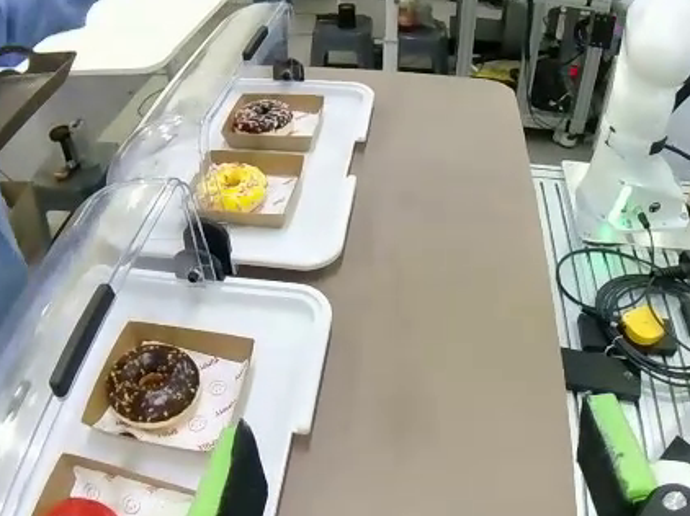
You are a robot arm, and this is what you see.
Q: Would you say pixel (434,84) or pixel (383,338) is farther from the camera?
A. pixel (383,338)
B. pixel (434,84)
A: B
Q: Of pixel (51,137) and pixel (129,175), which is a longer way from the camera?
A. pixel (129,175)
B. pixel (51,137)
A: B
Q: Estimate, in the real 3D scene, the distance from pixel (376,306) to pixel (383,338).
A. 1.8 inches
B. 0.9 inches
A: A
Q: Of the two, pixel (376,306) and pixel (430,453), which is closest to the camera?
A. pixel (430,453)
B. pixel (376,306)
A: A
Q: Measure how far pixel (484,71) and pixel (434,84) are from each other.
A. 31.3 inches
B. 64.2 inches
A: B
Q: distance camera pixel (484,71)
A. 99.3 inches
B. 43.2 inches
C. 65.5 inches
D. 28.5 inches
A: A
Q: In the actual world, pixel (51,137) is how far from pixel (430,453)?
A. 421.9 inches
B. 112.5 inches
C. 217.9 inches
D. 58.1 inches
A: D
